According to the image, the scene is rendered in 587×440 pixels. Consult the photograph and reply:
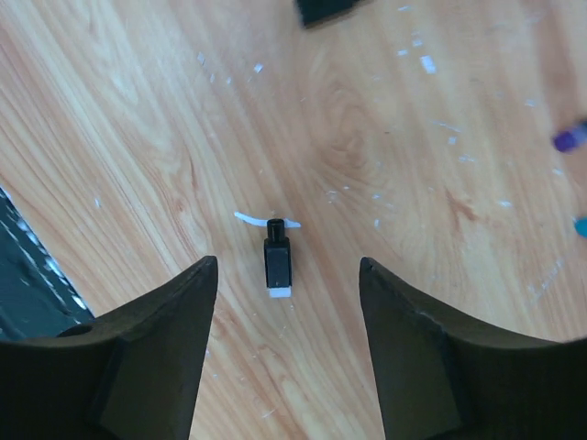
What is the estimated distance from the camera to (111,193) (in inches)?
6.94

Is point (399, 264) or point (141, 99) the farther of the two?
point (399, 264)

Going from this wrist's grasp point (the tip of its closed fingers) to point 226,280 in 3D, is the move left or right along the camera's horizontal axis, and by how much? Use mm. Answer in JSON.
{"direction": "left", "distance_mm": 28}

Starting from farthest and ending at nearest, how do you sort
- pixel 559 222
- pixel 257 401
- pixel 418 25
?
pixel 257 401, pixel 559 222, pixel 418 25

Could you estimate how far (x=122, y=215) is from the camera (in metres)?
0.180

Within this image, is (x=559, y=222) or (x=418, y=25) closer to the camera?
(x=418, y=25)

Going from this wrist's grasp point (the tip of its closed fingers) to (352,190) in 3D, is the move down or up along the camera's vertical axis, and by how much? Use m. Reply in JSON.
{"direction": "up", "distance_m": 0.033}

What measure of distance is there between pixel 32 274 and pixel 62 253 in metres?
0.022

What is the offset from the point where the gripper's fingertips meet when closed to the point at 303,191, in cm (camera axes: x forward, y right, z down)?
(3.0, 1.3, -3.3)

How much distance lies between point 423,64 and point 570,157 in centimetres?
9.1

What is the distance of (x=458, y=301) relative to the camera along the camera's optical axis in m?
0.200

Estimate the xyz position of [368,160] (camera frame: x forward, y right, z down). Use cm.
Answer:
(17.6, 3.8, -2.8)

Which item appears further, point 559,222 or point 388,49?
point 559,222

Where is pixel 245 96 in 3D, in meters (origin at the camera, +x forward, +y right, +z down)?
(0.165, -0.021, -0.056)

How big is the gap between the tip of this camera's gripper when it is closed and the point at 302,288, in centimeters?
5.1

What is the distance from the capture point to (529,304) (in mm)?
202

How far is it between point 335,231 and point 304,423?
12.8cm

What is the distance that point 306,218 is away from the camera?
0.600ft

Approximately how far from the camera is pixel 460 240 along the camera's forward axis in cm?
18.9

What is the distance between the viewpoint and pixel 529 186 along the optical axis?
0.182 metres

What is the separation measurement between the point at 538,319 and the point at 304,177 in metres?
0.161

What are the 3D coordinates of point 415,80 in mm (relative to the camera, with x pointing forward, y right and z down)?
(165, 58, -64)

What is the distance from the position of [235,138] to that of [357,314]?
0.116 metres

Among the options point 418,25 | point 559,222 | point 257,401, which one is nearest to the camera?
point 418,25

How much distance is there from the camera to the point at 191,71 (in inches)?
6.35

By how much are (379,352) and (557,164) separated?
143 mm

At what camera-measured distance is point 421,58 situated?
0.163 metres
